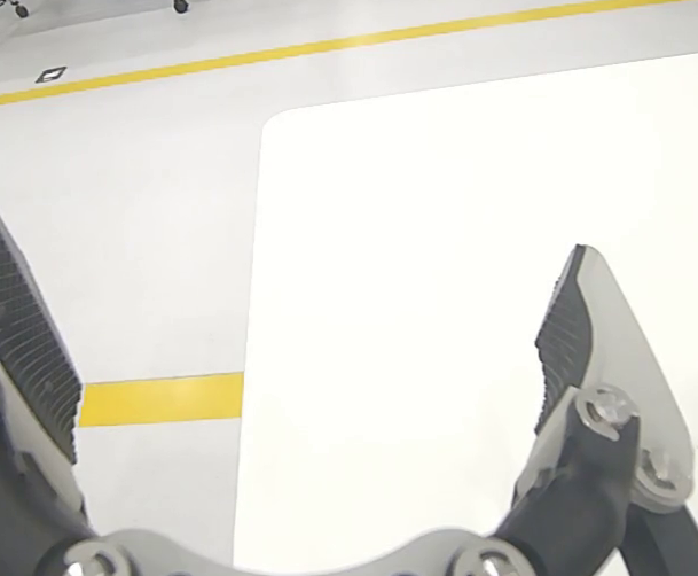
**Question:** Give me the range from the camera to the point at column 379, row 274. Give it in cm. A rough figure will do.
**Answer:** About 37 cm

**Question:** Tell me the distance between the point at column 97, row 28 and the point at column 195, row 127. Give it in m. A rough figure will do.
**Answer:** About 1.27 m

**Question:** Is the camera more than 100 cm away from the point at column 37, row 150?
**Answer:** Yes

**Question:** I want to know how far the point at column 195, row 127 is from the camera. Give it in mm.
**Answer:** About 1873 mm

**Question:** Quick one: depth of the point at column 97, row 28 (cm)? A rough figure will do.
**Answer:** About 257 cm

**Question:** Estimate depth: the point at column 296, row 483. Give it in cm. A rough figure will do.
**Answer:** About 29 cm

